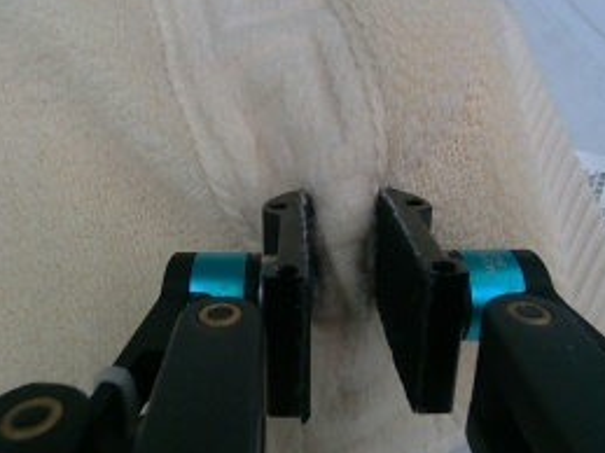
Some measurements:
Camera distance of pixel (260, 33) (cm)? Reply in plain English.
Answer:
Depth: 14.6cm.
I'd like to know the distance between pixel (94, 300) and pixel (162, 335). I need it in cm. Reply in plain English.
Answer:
Roughly 6.0cm in a straight line.
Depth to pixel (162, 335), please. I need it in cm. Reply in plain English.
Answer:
Roughly 7.3cm.
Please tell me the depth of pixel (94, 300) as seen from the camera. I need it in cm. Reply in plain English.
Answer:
Pixel (94, 300) sits about 12.3cm away.
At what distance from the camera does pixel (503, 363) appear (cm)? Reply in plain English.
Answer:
Maybe 6.1cm.
